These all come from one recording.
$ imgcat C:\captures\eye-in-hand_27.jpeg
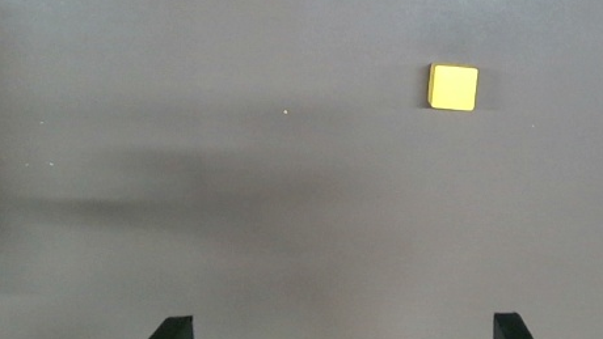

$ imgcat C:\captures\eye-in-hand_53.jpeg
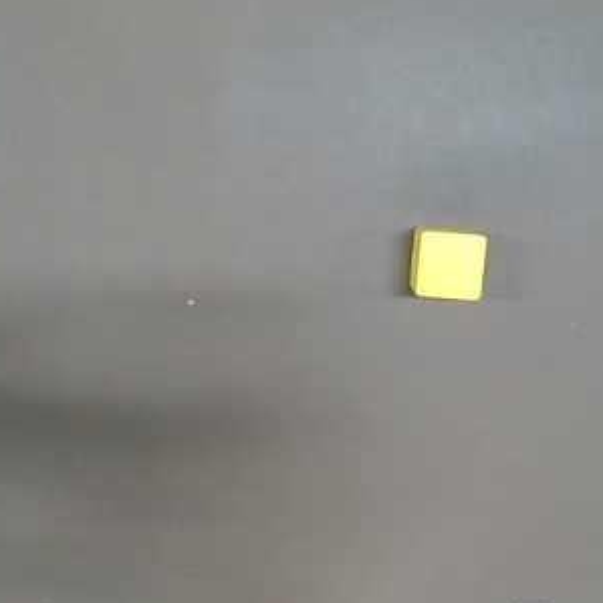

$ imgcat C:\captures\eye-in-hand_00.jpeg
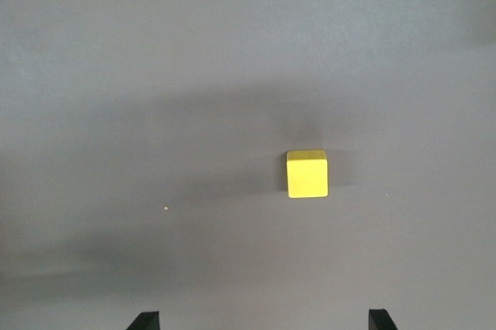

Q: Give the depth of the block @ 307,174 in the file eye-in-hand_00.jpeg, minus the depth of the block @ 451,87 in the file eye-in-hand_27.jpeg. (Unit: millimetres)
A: -148 millimeters.
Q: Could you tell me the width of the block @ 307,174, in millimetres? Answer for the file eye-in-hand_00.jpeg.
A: 52 millimeters.
